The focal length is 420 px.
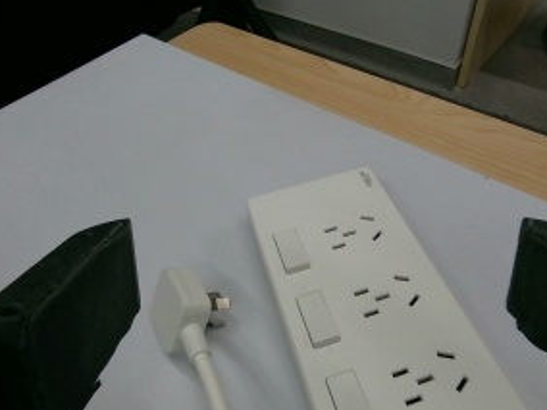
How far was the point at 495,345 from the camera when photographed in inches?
8.43

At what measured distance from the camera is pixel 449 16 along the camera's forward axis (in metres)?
1.25

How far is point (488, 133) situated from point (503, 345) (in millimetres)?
203

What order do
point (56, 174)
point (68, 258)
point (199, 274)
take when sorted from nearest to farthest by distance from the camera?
point (68, 258) < point (199, 274) < point (56, 174)

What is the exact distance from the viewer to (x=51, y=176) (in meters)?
0.34

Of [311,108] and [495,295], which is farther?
[311,108]

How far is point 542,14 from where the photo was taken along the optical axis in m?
1.65

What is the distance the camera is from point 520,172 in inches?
12.59

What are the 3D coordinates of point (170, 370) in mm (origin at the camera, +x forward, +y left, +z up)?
(224, 55, -88)

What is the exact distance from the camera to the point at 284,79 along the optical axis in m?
0.44

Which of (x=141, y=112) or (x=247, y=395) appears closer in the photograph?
(x=247, y=395)

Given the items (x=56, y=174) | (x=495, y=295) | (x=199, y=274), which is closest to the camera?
(x=495, y=295)

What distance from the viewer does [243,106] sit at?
0.38 metres

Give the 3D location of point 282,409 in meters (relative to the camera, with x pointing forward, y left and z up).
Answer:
(0.205, -0.004, -0.100)

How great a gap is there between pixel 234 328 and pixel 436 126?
0.827 feet

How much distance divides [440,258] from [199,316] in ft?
0.48

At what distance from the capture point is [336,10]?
1.49 meters

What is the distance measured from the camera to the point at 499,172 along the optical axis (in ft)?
1.06

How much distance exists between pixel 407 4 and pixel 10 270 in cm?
137.5

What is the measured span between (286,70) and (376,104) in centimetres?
11.2

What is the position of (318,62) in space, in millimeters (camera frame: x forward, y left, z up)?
(455, -50, 155)

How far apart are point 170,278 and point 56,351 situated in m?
0.16

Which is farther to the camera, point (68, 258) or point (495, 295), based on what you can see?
point (495, 295)
